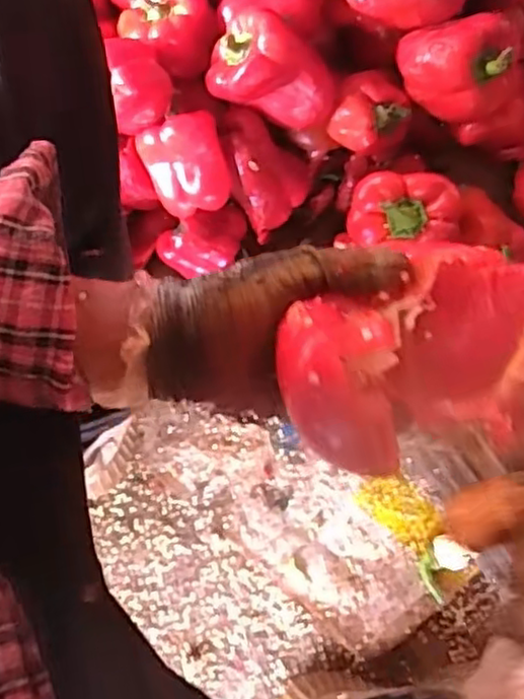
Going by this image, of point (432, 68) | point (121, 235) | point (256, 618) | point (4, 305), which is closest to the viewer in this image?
point (4, 305)

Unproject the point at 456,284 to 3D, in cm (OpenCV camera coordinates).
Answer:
(10.2, -3.5, 36.9)

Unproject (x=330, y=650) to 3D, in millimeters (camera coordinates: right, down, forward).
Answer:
(65, 282, 727)

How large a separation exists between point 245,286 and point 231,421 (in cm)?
43.1

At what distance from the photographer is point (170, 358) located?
33.8 centimetres

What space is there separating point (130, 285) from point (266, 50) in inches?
13.99

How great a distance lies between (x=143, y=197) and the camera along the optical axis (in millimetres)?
697

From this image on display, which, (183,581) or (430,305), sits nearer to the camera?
(430,305)

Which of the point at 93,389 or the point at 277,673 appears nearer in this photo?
the point at 93,389

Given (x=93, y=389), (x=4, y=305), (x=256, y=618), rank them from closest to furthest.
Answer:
(x=4, y=305) < (x=93, y=389) < (x=256, y=618)

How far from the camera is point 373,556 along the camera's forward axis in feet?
2.436

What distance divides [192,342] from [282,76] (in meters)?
0.368

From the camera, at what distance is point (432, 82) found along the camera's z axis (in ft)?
2.028

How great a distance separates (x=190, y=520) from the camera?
2.467 feet

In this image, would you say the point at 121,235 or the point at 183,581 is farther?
the point at 183,581

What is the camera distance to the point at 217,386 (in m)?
0.352

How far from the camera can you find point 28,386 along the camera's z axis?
1.052 feet

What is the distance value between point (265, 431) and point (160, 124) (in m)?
0.335

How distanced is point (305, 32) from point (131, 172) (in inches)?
9.40

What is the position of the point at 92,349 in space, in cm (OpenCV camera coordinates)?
(-8.0, -0.1, 32.9)

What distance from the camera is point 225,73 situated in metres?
0.627

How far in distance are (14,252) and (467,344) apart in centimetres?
23.9

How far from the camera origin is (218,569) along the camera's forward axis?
2.450 feet
